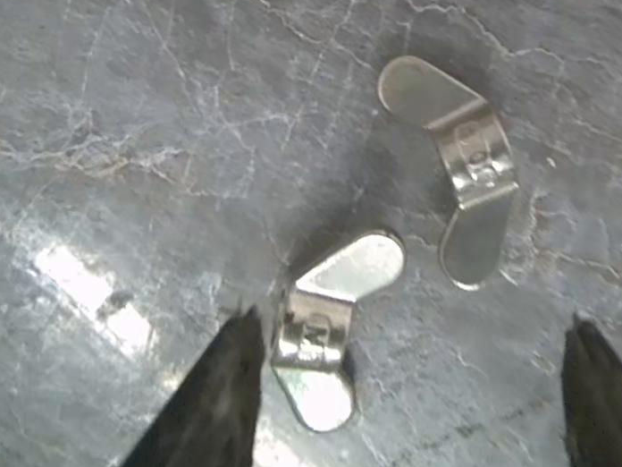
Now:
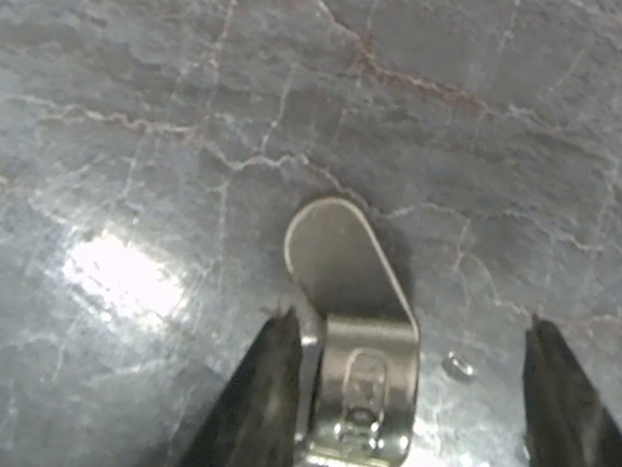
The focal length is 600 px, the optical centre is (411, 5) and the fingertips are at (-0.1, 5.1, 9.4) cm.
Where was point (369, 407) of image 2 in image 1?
[482, 152]
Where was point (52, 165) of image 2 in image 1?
out of view
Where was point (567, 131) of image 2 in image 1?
out of view
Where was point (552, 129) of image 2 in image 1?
[620, 5]
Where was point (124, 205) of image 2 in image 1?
[343, 29]
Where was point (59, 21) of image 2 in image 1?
out of view
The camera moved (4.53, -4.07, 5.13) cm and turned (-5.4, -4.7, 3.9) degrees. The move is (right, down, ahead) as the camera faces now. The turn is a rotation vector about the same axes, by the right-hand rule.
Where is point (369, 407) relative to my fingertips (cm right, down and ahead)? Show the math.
Match in image 1: (482, 152)
Lens distortion: small
Without the rotation = (482, 152) rotated by (5.4, 4.7, -3.9) degrees = (539, 88)
Parallax in y = 88 - 407 = -319 px
Pixels from centre = 88 - 5 = 83 px
Depth = (focal length * move down - pixels from centre * move ahead) / parallax = (600 * (-4.07) - 83 * 5.13) / (-319) = (-2442 - 425.79) / (-319) = -2867.79 / (-319) = 9.0 cm
Right of the camera ~ -0.6 cm
Down from the camera ~ 5.7 cm
Offset = (right, down, depth) - fingertips = (-0.6, 5.7, 9.0) - (-0.1, 5.1, 9.4) = (-0.5, 0.6, -0.4) cm
Between the fingers? yes
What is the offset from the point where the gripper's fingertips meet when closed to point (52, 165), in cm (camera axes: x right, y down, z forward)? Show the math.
Match in image 1: out of view, so can't triangulate
Estimated depth ~ 10.3 cm
Right of the camera ~ -6.2 cm
Down from the camera ~ 2.6 cm
Offset = (right, down, depth) - fingertips = (-6.2, 2.6, 10.3) - (-0.1, 5.1, 9.4) = (-6.1, -2.5, 0.9) cm
Between the fingers? no
